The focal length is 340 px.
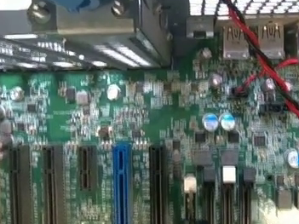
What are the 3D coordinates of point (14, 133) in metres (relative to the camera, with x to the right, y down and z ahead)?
(-0.081, 0.013, 0.206)

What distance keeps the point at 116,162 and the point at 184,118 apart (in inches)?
1.80

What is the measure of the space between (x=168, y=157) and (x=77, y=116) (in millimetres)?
58

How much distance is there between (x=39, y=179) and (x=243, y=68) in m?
0.137

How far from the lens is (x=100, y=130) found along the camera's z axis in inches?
7.78

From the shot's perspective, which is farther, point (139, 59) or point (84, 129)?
point (84, 129)

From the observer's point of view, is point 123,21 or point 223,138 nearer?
point 123,21

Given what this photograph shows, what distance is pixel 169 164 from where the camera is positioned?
0.196m

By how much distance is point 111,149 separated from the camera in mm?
198

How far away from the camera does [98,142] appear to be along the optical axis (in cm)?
20.0

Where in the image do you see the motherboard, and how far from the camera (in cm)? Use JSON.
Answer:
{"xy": [151, 124], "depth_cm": 19.6}

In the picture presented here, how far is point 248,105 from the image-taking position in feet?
0.618

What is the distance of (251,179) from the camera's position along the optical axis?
0.171 m

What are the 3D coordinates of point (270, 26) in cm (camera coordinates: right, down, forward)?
(6.3, -4.4, 16.9)

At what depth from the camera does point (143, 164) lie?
198 mm

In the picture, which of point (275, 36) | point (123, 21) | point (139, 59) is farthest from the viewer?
point (275, 36)

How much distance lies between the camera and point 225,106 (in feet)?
0.625

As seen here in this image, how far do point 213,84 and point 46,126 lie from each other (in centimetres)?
10.2
